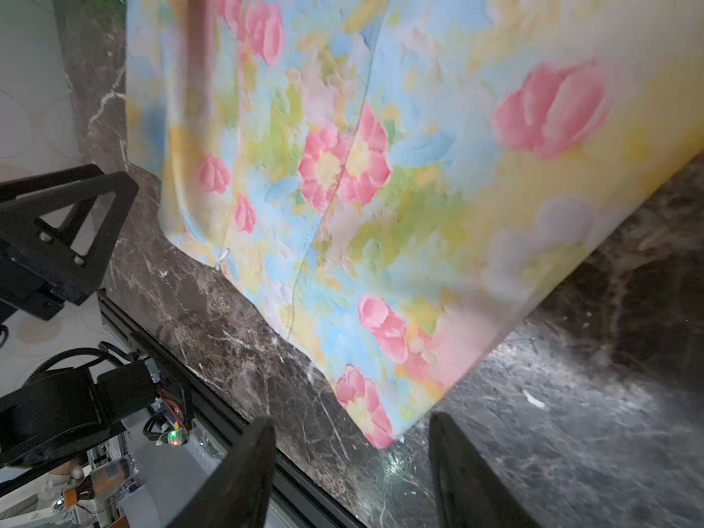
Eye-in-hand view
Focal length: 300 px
The image puts the surface at column 524, row 449 at a depth of 13.4 centimeters.
The z-distance from the camera to the surface at column 628, row 412 is 10.8 centimeters.
The surface at column 628, row 412 and the surface at column 20, row 335 sit about 82.7 centimeters from each other.
The direct distance between the surface at column 524, row 449 and the surface at column 335, row 331 works out to 10.9 centimeters.
The surface at column 614, row 452 sits 11.3 centimeters from the camera.
